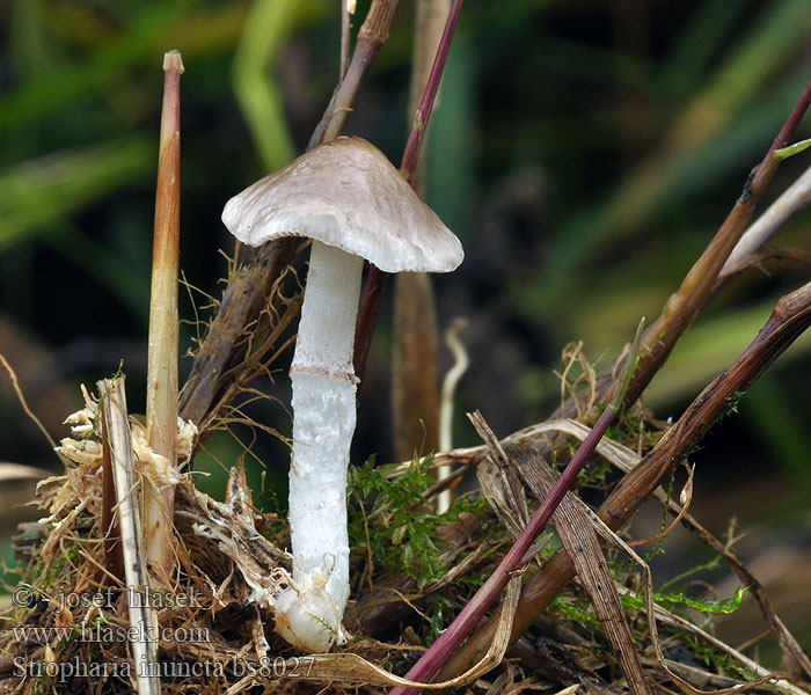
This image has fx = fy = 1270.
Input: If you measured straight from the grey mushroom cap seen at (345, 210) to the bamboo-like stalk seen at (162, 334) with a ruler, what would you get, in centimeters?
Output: 2.9cm
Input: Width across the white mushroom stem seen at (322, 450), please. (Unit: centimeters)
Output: 0.7cm
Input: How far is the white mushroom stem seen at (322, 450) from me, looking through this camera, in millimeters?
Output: 164mm
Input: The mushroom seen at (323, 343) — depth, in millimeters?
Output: 161mm
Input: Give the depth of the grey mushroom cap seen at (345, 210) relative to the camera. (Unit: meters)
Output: 0.150m
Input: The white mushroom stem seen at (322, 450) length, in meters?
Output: 0.052m
